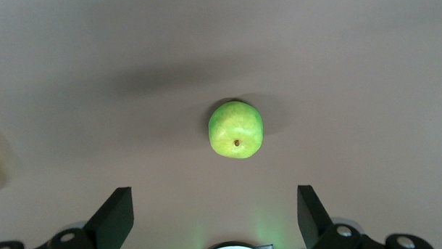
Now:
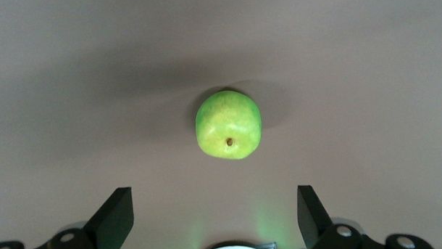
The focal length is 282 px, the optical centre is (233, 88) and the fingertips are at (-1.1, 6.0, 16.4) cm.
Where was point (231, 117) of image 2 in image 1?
[239, 122]
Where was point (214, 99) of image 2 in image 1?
[225, 108]
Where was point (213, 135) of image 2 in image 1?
[224, 136]
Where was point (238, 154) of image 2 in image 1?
[243, 153]
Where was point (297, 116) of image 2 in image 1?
[294, 124]
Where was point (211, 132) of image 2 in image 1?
[222, 134]
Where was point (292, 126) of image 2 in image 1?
[289, 133]
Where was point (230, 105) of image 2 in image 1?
[238, 112]
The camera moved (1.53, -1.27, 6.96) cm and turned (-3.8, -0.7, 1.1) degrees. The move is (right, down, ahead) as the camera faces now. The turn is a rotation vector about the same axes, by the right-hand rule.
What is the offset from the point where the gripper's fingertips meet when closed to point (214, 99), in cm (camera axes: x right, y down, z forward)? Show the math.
Match in image 1: (225, 108)
Lens distortion: small, but there's too little parallax to triangulate reliably
Depth ≈ 33.3 cm
Right of the camera = (x - centre x) * depth / focal length = (214 - 233) * 33.3 / 282 = -2.2 cm
Down from the camera = (y - centre y) * depth / focal length = (99 - 88) * 33.3 / 282 = 1.3 cm
From the fingertips = (right, down, depth) - fingertips = (-2.2, 1.3, 33.3) - (-1.1, 6.0, 16.4) = (-1.1, -4.7, 16.9) cm
If I closed now, would that point be between the fingertips? no
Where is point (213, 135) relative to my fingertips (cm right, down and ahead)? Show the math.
Match in image 1: (224, 136)
Lens distortion: small
Without the rotation = (224, 136) rotated by (3.8, 0.7, -1.1) degrees = (228, 117)
Shift in y = 117 - 135 = -18 px
Pixels from centre = 117 - 88 = 29 px
Depth = (focal length * move down - pixels from centre * move ahead) / shift = (282 * (-1.27) - 29 * 6.96) / (-18) = (-358.14 - 201.84) / (-18) = -559.98 / (-18) = 31.1 cm
Right of the camera = (x - centre x) * depth / focal length = (213 - 233) * 31.1 / 282 = -2.2 cm
Down from the camera = (y - centre y) * depth / focal length = (135 - 88) * 31.1 / 282 = 5.2 cm
From the fingertips = (right, down, depth) - fingertips = (-2.2, 5.2, 31.1) - (-1.1, 6.0, 16.4) = (-1.1, -0.8, 14.7) cm
If I closed now, would that point be between the fingertips? no
